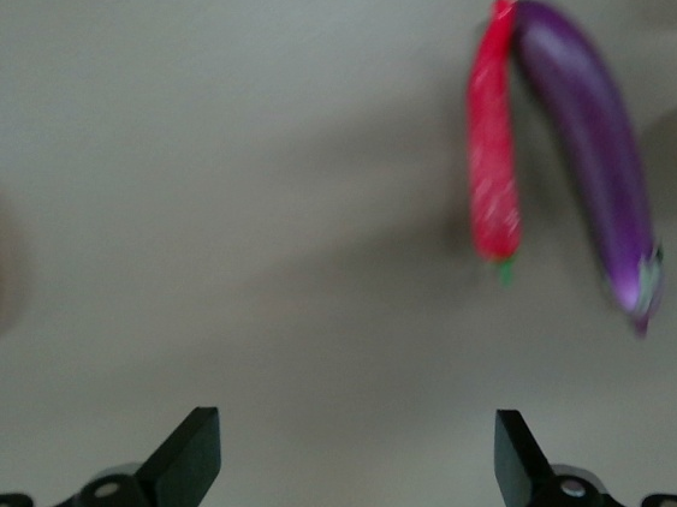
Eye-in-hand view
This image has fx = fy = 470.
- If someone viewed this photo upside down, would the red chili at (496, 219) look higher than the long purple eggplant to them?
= yes
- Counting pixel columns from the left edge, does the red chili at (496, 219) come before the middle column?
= no
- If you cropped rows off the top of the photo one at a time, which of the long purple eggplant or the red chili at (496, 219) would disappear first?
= the long purple eggplant
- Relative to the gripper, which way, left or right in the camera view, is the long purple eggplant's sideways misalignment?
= right
